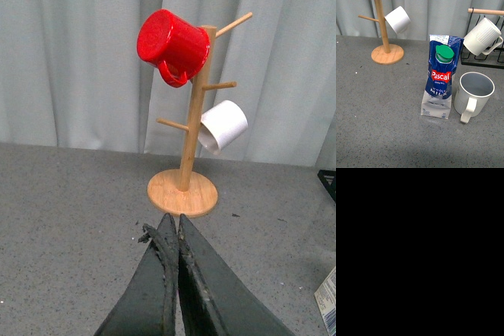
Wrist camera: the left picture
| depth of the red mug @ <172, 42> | 36.1 centimetres |
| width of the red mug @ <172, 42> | 9.4 centimetres |
